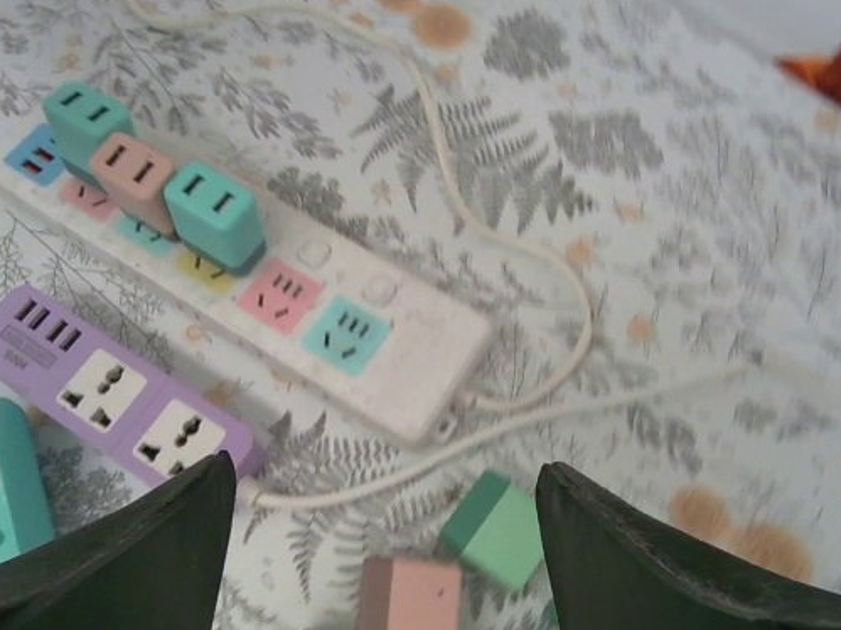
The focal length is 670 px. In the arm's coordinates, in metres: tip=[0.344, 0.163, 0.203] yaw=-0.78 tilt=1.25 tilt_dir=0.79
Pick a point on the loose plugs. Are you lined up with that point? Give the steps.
Loose plugs: pixel (407, 603)
Spot straight below the gripper: (390, 566)
Error right in the image ≈ 0.008 m
Error up in the image ≈ -0.016 m
Image right, in the arm's axes = (cos(yaw), sin(yaw)) = (cos(-0.78), sin(-0.78)) = (0.711, -0.703)
Image up, in the arm's axes = (-sin(yaw), cos(yaw)) = (0.703, 0.711)
Move = error right × image right + error up × image up = 0.008 × (0.711, -0.703) + (-0.016) × (0.703, 0.711) = (-0.006, -0.017) m
New position = tip + move = (0.344, 0.163) + (-0.006, -0.017) = (0.338, 0.146) m
Distance to move = √((-0.006)² + (-0.017)²) = 0.018 m
Lined up (within 0.02 m)? 0.018 < 0.02, so yes
